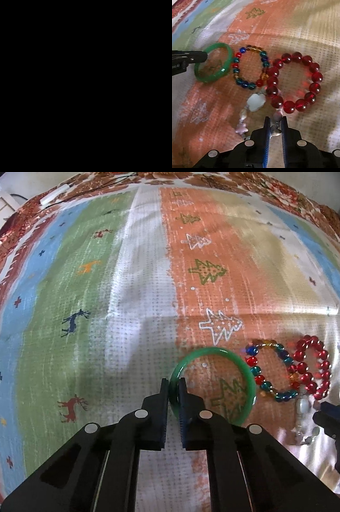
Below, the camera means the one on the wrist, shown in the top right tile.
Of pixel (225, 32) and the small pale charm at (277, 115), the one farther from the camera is pixel (225, 32).
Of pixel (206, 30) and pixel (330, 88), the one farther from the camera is pixel (206, 30).
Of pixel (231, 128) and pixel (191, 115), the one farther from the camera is pixel (191, 115).
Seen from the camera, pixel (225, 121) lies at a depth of 13.6 centimeters.
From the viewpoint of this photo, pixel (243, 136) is 12.3 centimeters away.
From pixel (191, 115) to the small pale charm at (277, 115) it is 12.8 centimeters.
